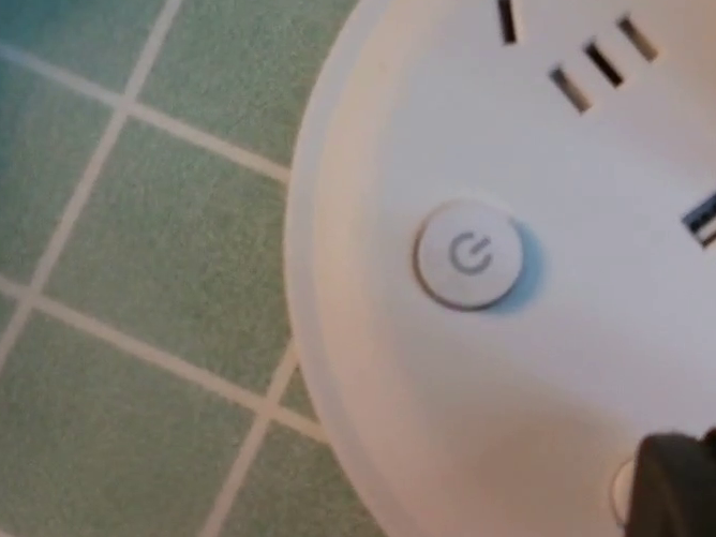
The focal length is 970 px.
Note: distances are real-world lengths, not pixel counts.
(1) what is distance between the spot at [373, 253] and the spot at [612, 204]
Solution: 4cm
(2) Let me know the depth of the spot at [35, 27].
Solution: 18cm
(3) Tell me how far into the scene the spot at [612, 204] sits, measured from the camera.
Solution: 14cm
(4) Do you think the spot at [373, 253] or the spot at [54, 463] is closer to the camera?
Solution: the spot at [373, 253]
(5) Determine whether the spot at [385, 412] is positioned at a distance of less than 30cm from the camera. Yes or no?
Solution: yes
